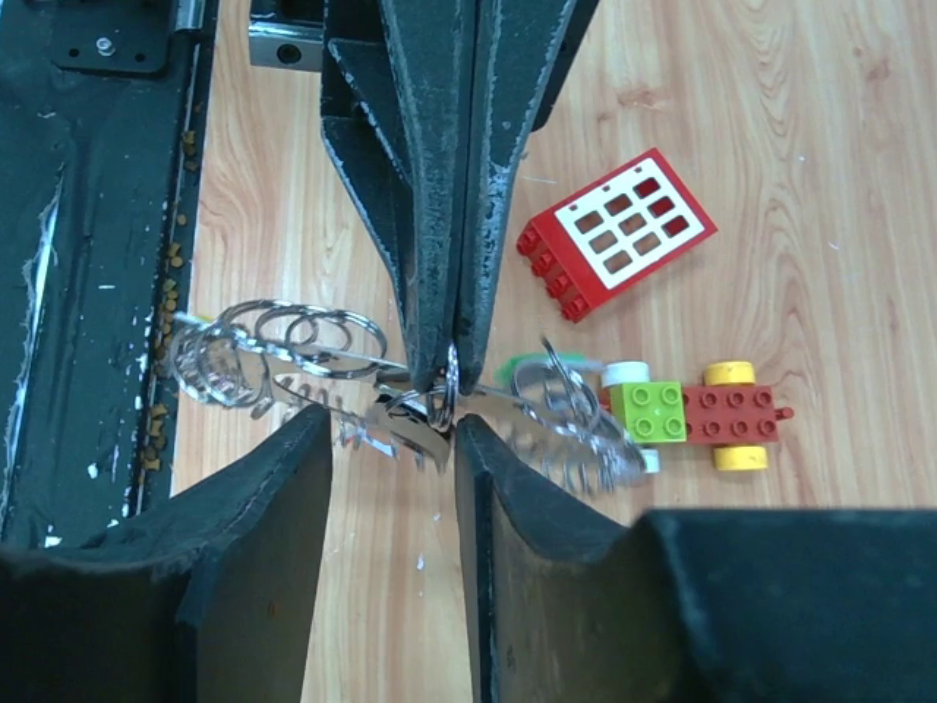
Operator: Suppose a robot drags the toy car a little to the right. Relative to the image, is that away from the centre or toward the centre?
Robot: away from the centre
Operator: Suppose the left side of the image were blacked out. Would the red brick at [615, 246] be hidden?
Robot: no
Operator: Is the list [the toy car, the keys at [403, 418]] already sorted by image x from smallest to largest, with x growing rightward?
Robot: no
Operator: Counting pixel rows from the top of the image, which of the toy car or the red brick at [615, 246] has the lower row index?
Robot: the red brick
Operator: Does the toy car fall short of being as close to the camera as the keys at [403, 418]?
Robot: yes
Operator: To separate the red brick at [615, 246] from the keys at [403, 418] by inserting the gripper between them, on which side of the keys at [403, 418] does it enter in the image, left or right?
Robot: right
